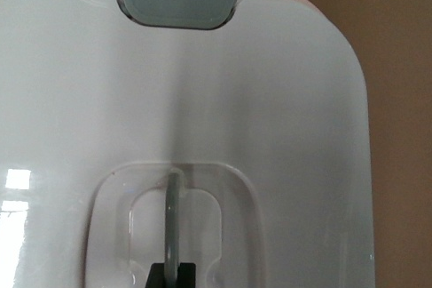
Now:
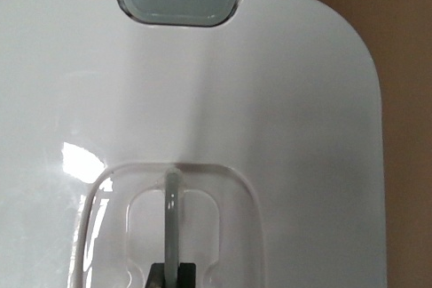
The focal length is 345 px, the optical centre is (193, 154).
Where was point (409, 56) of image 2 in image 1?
[378, 30]
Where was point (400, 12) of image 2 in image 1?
out of view
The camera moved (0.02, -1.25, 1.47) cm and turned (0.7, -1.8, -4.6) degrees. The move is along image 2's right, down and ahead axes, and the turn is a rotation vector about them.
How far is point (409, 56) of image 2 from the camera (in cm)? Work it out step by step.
Same point in image 1: (378, 30)
Lens distortion: small
With the camera's turn undone = (378, 30) rotated by (-0.7, 1.8, 4.6) degrees = (401, 48)
Parallax in x = 401 - 409 = -8 px, too small to triangulate
Depth by eye ~ 35.7 cm
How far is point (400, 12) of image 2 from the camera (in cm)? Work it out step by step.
Same point in image 1: out of view, so can't triangulate
Depth by eye ~ 35.8 cm
